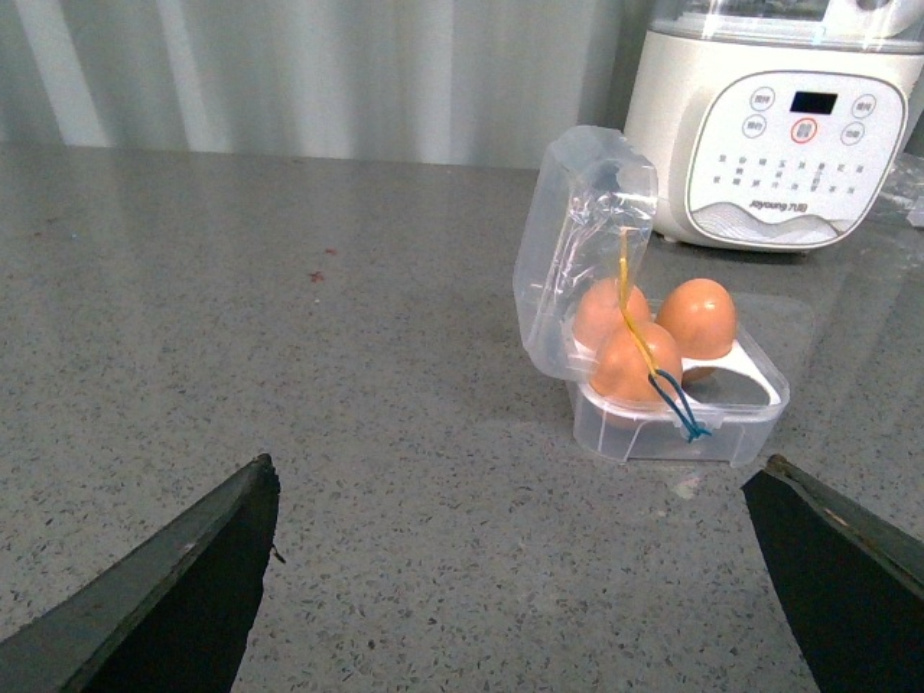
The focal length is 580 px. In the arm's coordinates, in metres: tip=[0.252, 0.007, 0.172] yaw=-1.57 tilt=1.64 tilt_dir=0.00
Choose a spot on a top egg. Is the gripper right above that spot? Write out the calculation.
Top egg: pixel (698, 314)
Going straight down, the gripper lands: below the picture
Gap right in the picture ≈ 0.116 m
Gap up in the picture ≈ 0.192 m
Picture right, in the arm's axes = (cos(yaw), sin(yaw)) = (cos(-1.57), sin(-1.57)) = (0.001, -1.000)
Picture up, in the arm's axes = (-sin(yaw), cos(yaw)) = (1.000, 0.001)
Move = gap right × picture right + gap up × picture up = 0.116 × (0.001, -1.000) + 0.192 × (1.000, 0.001) = (0.192, -0.116) m
New position = tip + move = (0.252, 0.007) + (0.192, -0.116) = (0.444, -0.109) m
Distance to move = √(0.192² + (-0.116)²) = 0.224 m
Lined up (within 0.02 m)? 0.224 ≥ 0.02, so no
